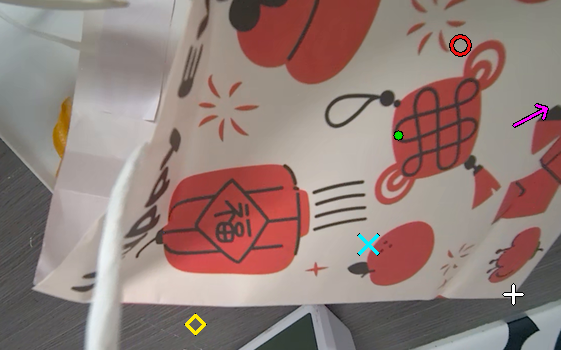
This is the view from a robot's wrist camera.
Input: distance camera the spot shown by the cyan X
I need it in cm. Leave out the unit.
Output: 18.4
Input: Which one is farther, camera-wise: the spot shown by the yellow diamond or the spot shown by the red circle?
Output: spot shown by the yellow diamond
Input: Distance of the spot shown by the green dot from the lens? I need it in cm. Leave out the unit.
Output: 16.1
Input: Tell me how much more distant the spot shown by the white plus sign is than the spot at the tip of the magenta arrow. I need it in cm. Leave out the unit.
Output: 18.3
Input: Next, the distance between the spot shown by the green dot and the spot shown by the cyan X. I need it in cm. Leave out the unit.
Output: 5.4
